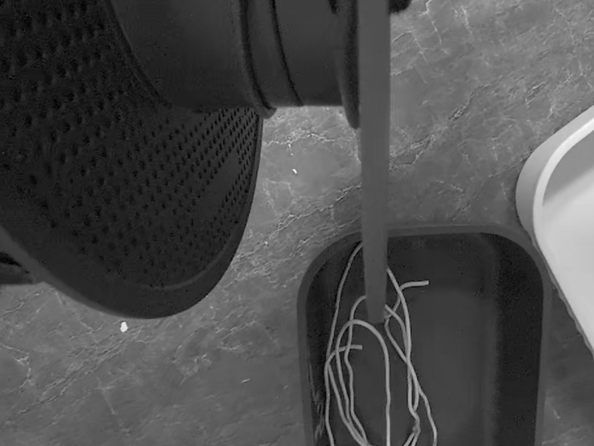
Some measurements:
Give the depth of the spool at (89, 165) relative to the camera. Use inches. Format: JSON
{"value_in": 4.5}
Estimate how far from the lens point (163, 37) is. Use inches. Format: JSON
{"value_in": 4.9}
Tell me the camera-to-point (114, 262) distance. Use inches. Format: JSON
{"value_in": 4.8}
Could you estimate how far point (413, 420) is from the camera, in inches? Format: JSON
{"value_in": 14.7}
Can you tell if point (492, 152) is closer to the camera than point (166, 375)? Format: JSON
{"value": true}
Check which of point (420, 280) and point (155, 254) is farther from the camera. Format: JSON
{"value": "point (420, 280)"}
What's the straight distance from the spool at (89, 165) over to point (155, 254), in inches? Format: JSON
{"value_in": 1.3}
